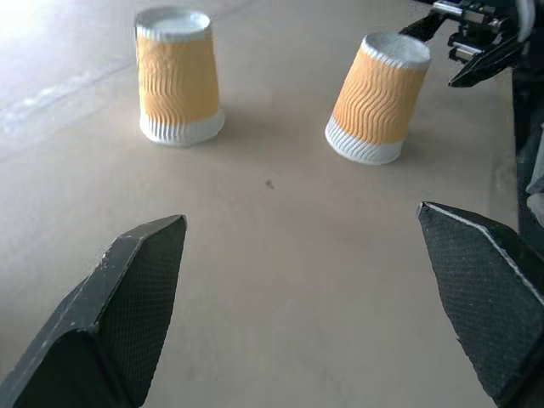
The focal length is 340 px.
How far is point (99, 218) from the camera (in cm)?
20.3
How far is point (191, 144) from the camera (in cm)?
26.4
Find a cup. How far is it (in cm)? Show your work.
Location: (367, 127)
Opposite edges: (356, 160), (398, 34)
Span in the image = √((398 − 356)² + (160 − 34)²) = 133 px
True span ≈ 9.9 cm
Distance from the camera = focal length × true span ÷ span in the image = 340 × 9.9 ÷ 133 = 25.3 cm
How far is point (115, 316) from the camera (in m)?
0.061
